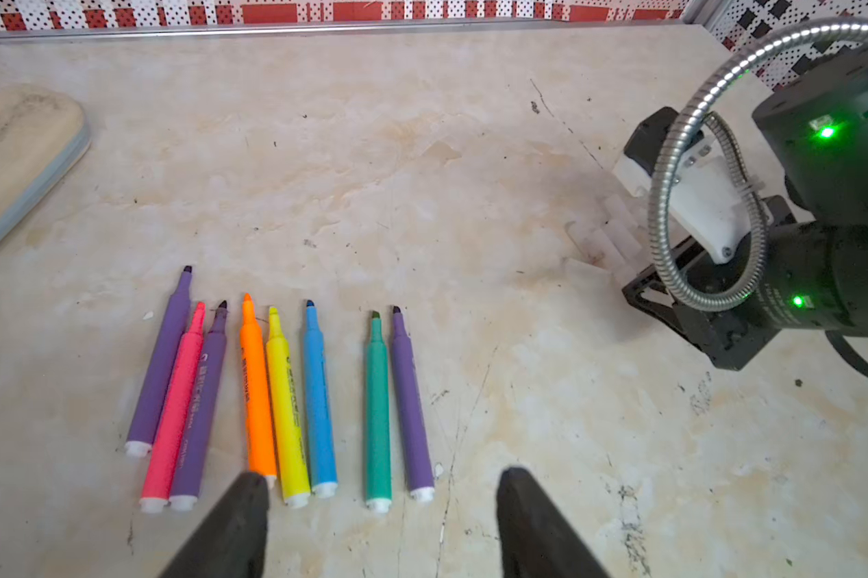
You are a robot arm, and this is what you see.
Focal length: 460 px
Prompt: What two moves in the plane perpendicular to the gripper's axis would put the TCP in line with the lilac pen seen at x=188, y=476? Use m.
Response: 0.109 m to the left; 0.146 m down

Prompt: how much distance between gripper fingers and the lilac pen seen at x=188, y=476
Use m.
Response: 0.215 m

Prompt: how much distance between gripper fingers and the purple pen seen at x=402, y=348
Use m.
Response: 0.237 m

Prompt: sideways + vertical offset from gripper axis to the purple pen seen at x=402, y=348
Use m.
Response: 0.016 m to the right; 0.129 m down

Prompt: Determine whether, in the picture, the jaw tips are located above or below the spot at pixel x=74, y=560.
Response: above

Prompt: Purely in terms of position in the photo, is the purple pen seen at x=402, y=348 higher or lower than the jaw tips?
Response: higher

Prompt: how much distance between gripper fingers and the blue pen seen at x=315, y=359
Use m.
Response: 0.225 m

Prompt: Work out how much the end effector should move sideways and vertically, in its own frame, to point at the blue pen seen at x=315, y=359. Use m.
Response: 0.043 m to the left; 0.125 m down

